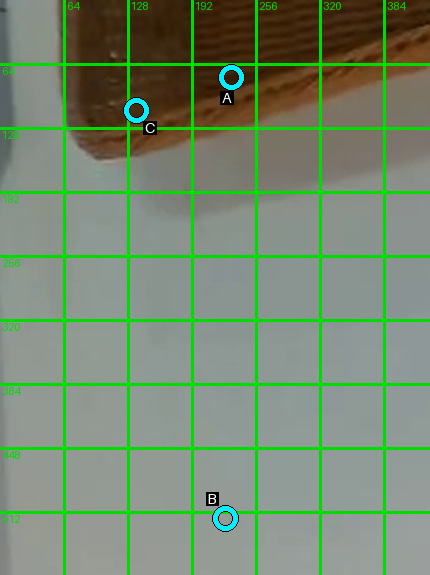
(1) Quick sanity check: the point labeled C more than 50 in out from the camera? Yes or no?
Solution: no
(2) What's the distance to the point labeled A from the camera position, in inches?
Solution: ~24.5 in
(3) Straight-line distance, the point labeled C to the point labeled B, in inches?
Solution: ~8.2 in
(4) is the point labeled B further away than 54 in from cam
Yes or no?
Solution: no
